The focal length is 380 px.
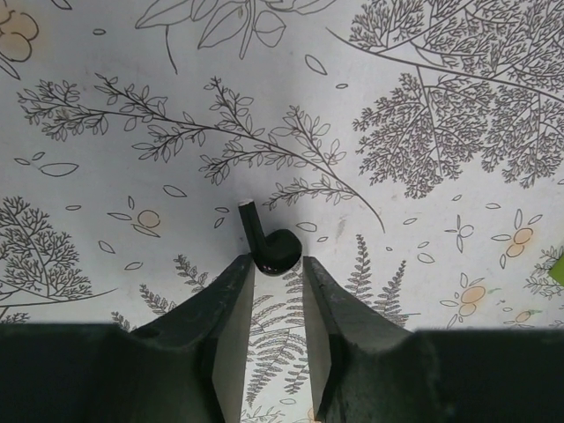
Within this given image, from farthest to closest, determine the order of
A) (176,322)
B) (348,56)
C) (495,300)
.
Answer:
(495,300) → (348,56) → (176,322)

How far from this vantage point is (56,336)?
3.3 centimetres

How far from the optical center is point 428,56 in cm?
12.4

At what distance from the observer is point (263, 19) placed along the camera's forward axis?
0.359 feet

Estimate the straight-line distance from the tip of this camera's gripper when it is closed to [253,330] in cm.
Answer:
4.0

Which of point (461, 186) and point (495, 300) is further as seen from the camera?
point (495, 300)

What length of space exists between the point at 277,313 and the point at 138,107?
10.2 centimetres

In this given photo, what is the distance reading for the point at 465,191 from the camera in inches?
6.06

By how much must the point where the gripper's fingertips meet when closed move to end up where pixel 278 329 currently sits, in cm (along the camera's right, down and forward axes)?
(0.1, 3.3, 2.3)

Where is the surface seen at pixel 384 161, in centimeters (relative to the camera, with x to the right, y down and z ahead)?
(3.8, -1.8, 14.0)

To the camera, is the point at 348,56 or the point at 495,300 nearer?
the point at 348,56

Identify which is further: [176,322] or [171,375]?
[176,322]

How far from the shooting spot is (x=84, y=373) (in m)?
0.031

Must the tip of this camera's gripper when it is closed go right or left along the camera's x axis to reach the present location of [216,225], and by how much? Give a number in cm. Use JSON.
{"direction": "left", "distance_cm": 2.2}

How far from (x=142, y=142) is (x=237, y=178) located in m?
0.033

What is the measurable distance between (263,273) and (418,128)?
79 mm

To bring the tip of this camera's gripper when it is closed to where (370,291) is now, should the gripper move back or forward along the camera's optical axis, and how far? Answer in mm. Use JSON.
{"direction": "forward", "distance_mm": 22}

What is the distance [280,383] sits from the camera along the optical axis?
0.628 feet

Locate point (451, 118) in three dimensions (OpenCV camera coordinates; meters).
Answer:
(0.061, -0.034, 0.137)

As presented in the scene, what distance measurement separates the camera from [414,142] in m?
0.138

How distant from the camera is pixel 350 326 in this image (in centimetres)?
7.8

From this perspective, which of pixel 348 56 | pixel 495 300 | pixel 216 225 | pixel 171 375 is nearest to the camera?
pixel 171 375

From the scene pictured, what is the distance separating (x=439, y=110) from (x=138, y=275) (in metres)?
0.126

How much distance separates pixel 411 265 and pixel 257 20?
118mm

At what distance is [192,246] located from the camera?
0.466ft

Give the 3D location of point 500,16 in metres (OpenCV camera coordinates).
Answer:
(0.071, -0.063, 0.122)

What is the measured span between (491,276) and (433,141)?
0.277 ft
